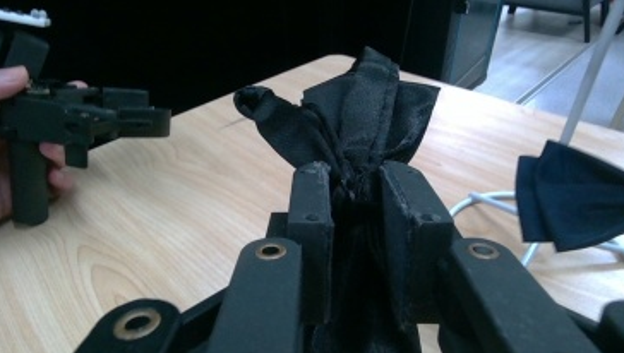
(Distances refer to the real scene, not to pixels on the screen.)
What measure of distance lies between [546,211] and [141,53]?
3.543 ft

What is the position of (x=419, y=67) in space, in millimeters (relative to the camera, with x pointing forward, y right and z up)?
(1446, 422, 428)

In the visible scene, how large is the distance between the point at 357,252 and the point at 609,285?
0.244 meters

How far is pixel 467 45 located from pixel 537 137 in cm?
136.4

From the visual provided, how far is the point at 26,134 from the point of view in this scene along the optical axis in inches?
10.56

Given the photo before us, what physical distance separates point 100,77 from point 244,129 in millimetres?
719

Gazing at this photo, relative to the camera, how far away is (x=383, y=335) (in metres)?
0.090

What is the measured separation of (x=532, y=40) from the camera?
2.682m

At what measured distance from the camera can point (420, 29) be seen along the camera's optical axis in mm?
1358

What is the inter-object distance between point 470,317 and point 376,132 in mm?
67

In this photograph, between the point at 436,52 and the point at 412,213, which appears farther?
the point at 436,52

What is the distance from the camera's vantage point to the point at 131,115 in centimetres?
28.9

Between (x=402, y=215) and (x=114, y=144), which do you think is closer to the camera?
(x=402, y=215)

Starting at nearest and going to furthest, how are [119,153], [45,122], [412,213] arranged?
[412,213] → [45,122] → [119,153]

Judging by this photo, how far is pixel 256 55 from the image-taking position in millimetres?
1318

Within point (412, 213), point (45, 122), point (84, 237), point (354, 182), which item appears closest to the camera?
point (412, 213)

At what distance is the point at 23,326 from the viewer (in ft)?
0.796

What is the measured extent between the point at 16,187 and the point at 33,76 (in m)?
0.092

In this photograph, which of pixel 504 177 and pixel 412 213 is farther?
pixel 504 177

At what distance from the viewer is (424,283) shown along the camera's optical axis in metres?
0.079

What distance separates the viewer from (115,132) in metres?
0.282

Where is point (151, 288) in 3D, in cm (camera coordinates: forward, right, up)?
(26.0, -11.0, -7.7)

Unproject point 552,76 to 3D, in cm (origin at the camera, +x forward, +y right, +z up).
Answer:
(214.1, 142.9, 59.5)
